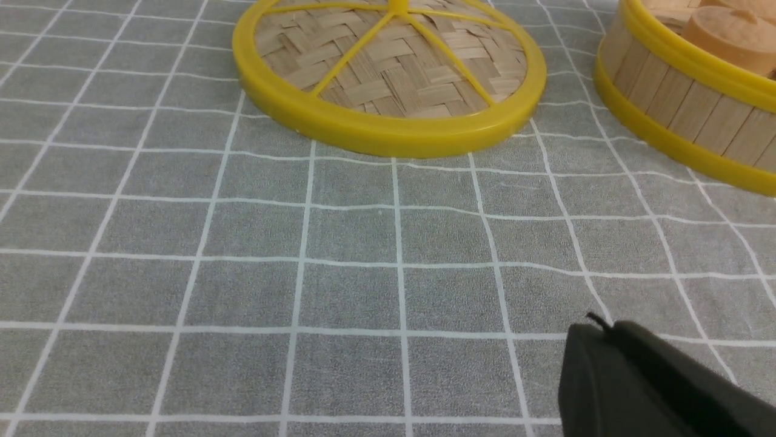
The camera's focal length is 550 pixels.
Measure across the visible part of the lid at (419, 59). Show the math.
Real size: about 18.3 cm
Opposite edges: (262, 59), (525, 59)
Apparent size = 525 - 262 = 263 px
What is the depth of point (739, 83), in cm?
31.5
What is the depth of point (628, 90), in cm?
37.4
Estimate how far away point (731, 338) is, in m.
0.259
